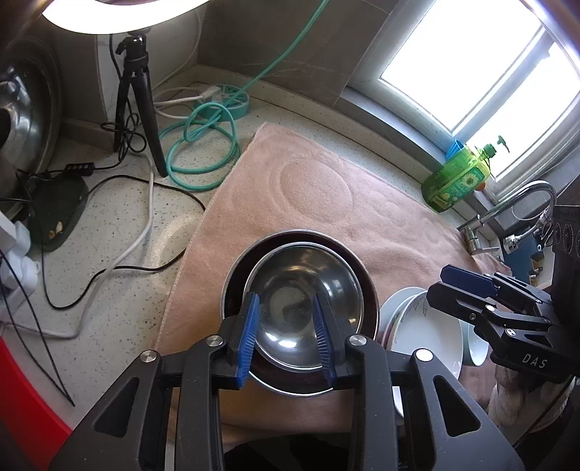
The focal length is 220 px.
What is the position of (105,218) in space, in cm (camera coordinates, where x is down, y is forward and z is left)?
(-3.1, 23.2, 25.0)

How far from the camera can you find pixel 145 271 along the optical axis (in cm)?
22.9

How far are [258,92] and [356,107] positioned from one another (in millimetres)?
229

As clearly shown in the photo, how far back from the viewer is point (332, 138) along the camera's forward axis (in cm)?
46.5

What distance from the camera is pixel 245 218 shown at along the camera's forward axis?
0.265 meters

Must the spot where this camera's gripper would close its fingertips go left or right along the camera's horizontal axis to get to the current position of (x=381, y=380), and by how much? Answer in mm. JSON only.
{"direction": "right", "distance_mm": 31}

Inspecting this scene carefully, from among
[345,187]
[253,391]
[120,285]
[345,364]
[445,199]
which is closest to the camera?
[345,364]

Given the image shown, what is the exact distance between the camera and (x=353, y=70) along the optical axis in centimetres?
34.9

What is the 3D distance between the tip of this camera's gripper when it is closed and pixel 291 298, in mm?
68

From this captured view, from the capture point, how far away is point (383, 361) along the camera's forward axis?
6.5 cm

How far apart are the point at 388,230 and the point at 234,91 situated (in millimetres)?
415

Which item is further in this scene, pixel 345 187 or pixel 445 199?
pixel 445 199

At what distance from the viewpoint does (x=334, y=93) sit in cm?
41.0

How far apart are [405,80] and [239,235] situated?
60.7cm

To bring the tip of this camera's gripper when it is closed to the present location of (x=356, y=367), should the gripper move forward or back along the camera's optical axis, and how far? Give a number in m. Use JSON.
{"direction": "back", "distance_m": 0.063}

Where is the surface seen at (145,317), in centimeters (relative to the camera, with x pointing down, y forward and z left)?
(8.8, 20.7, 16.2)

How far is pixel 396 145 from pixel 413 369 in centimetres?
55.5

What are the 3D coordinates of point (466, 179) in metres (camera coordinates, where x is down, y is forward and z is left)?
(-0.143, 0.382, -0.424)

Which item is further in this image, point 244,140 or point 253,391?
point 244,140

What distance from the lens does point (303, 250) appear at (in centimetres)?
19.5

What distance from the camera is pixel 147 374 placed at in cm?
5.4

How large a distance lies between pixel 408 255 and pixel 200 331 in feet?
1.065

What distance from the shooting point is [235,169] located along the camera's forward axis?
0.279m

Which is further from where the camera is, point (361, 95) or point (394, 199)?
point (361, 95)

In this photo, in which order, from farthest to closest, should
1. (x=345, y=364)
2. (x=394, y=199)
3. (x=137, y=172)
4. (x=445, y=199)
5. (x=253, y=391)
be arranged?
(x=445, y=199) → (x=394, y=199) → (x=137, y=172) → (x=253, y=391) → (x=345, y=364)

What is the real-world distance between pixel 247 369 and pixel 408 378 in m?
0.061

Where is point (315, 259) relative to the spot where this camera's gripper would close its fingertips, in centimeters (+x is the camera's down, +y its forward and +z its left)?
(-1.8, 6.9, -2.7)
